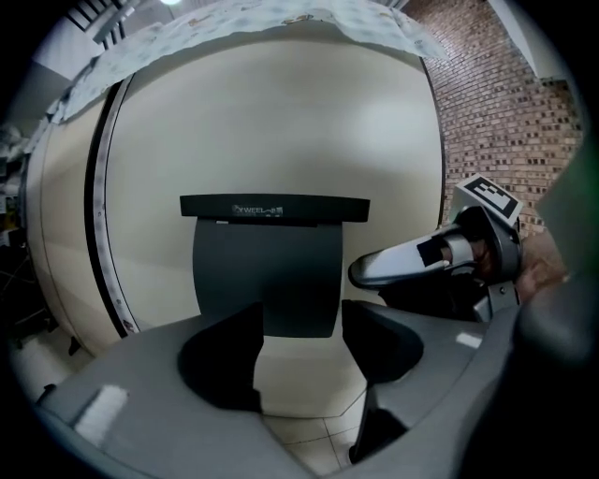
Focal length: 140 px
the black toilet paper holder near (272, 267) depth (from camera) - 111 mm.
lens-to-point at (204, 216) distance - 110 mm.
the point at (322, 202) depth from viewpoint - 109 mm.
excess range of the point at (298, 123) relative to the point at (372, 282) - 92 mm.
